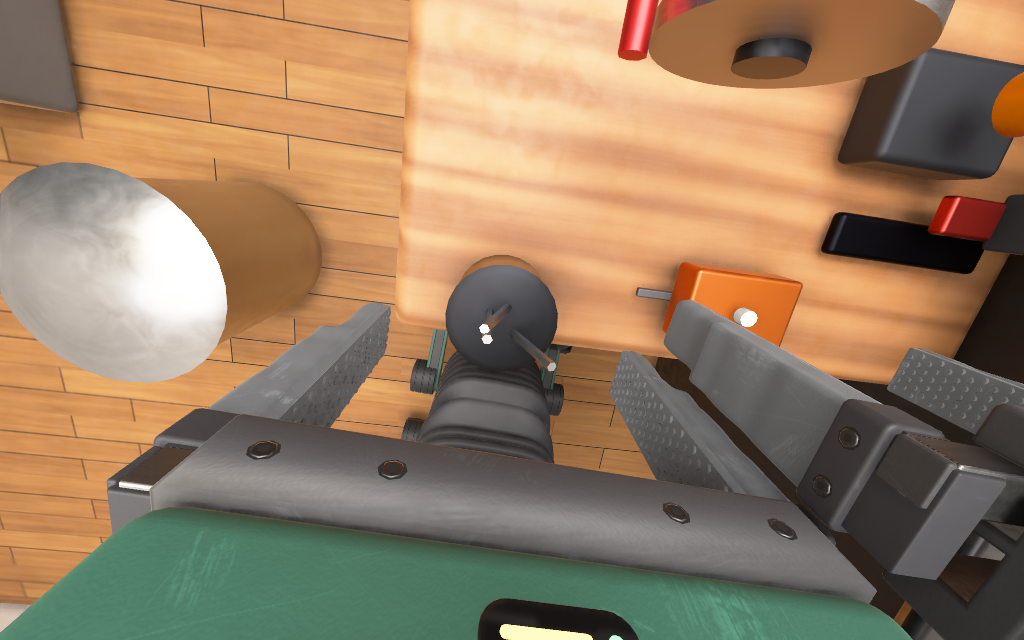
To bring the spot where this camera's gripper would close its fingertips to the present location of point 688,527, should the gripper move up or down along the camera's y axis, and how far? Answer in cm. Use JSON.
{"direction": "down", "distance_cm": 2.1}

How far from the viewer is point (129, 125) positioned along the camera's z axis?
104.8 centimetres

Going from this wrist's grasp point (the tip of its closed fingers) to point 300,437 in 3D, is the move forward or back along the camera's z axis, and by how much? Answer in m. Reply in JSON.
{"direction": "back", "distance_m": 0.118}

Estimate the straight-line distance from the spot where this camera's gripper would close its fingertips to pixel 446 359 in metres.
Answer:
1.131

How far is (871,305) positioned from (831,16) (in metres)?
0.398

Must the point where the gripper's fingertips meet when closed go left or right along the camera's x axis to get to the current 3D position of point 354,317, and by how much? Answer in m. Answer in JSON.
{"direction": "left", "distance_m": 0.060}

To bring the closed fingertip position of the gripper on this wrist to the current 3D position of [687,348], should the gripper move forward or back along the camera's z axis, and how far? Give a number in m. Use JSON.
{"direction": "back", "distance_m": 0.023}

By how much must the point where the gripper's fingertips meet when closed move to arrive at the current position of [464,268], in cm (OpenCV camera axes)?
(-4.7, -7.0, 22.6)

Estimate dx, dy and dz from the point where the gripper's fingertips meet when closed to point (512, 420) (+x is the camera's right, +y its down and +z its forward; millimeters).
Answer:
(4, 178, 552)

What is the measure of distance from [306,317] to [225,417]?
1.295m

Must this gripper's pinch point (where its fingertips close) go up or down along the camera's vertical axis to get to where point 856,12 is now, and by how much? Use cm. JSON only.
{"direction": "up", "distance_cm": 14.4}

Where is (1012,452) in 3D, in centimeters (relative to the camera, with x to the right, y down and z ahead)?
(9.2, 2.4, 7.1)

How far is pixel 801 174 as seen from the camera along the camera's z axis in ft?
1.282

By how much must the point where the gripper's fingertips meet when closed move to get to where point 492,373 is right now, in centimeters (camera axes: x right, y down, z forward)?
(-3.6, 9.3, 59.1)

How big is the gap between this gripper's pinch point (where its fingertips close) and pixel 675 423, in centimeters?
8.3

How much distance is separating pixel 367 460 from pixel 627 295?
395mm

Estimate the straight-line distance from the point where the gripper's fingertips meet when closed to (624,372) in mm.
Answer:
57

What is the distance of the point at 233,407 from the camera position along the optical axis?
0.086m

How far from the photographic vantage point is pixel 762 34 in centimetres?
19.1

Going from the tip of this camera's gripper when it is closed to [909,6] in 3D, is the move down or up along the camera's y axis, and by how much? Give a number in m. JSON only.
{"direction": "up", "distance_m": 0.140}
